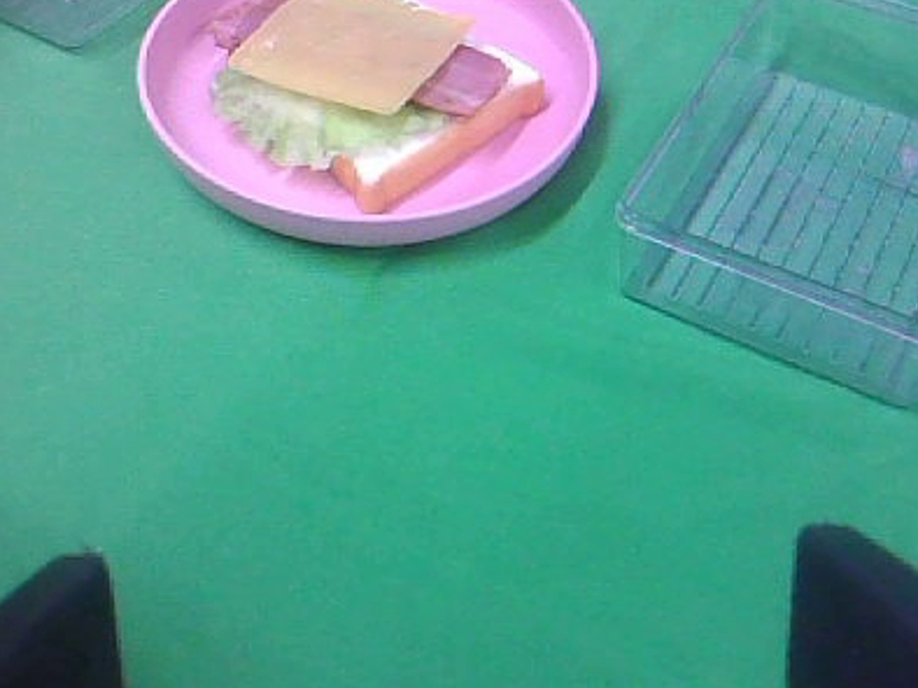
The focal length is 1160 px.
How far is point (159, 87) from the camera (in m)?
0.513
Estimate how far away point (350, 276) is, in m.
0.476
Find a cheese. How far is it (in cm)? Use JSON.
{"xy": [348, 45], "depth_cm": 52.3}
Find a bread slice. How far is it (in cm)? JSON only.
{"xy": [378, 178], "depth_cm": 48.4}
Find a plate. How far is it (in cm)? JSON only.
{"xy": [523, 15], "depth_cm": 57.0}
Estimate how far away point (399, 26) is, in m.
0.535
